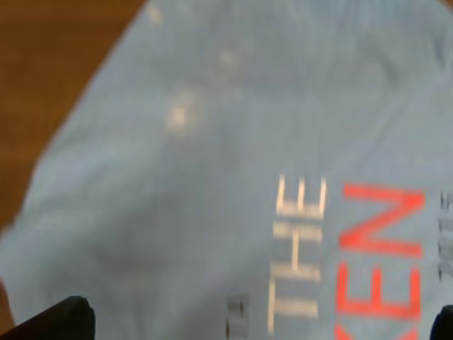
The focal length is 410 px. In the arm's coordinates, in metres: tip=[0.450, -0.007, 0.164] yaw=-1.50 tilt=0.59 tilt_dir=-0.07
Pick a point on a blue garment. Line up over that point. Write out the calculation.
Blue garment: at (285, 74)
Spot straight below the gripper: (239, 261)
Offset right in the image ≈ 0.029 m
Offset up in the image ≈ 0.125 m
Image right, in the arm's axes = (cos(yaw), sin(yaw)) = (cos(-1.50), sin(-1.50)) = (0.071, -0.997)
Image up, in the arm's axes = (-sin(yaw), cos(yaw)) = (0.997, 0.071)
Move = offset right * image right + offset up * image up = 0.029 * (0.071, -0.997) + 0.125 * (0.997, 0.071) = (0.127, -0.020) m
Goal = tip + move = (0.450, -0.007) + (0.127, -0.020) = (0.577, -0.027) m
Distance to move = sqrt(0.127^2 + (-0.020)^2) = 0.129 m
Lined up before moving (within 0.02 m)? 0.129 >= 0.02, so no
